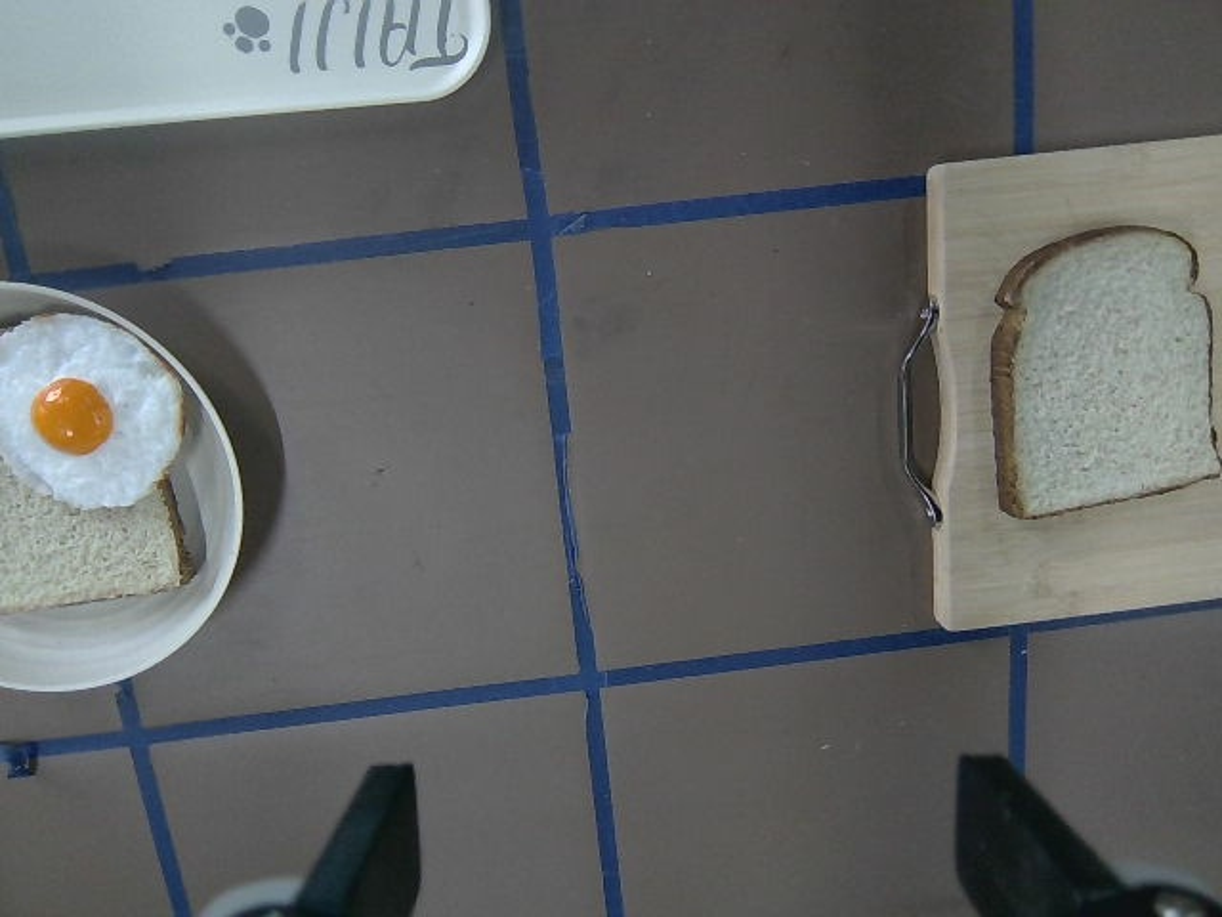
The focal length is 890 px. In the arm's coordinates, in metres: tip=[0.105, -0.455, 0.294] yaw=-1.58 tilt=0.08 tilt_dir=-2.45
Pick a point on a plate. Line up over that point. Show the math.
Plate: pixel (73, 648)
Going straight down, the gripper lands at: (607, 470)
Error right in the picture ≈ -0.273 m
Error up in the picture ≈ -0.081 m
Picture right, in the arm's axes = (cos(yaw), sin(yaw)) = (cos(-1.58), sin(-1.58)) = (-0.009, -1.000)
Picture up, in the arm's axes = (-sin(yaw), cos(yaw)) = (1.000, -0.009)
Move = error right * picture right + error up * picture up = -0.273 * (-0.009, -1.000) + (-0.081) * (1.000, -0.009) = (-0.079, 0.274) m
Goal = tip + move = (0.105, -0.455) + (-0.079, 0.274) = (0.026, -0.181) m
Distance to move = sqrt((-0.079)^2 + 0.274^2) = 0.285 m
Lined up already (within 0.02 m)? 0.285 >= 0.02, so no
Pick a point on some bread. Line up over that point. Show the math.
Bread: pixel (1100, 354)
Going straight down, the gripper lands at: (607, 470)
Error right in the picture ≈ 0.240 m
Error up in the picture ≈ 0.053 m
Picture right, in the arm's axes = (cos(yaw), sin(yaw)) = (cos(-1.58), sin(-1.58)) = (-0.009, -1.000)
Picture up, in the arm's axes = (-sin(yaw), cos(yaw)) = (1.000, -0.009)
Move = error right * picture right + error up * picture up = 0.240 * (-0.009, -1.000) + 0.053 * (1.000, -0.009) = (0.051, -0.240) m
Goal = tip + move = (0.105, -0.455) + (0.051, -0.240) = (0.156, -0.695) m
Distance to move = sqrt(0.051^2 + (-0.240)^2) = 0.245 m
Lined up already (within 0.02 m)? 0.245 >= 0.02, so no
